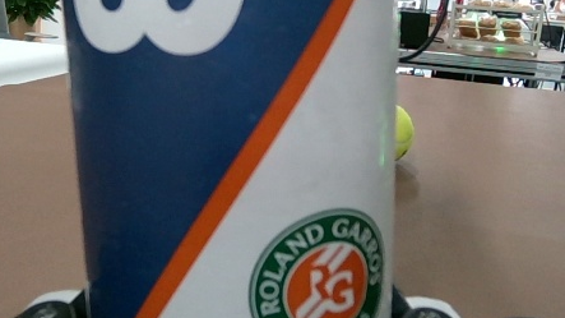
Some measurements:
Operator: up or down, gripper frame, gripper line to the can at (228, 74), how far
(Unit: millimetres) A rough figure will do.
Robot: Up 73 millimetres
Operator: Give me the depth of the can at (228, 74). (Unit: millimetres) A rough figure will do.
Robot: 74 millimetres
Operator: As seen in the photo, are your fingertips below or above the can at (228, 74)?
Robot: Below
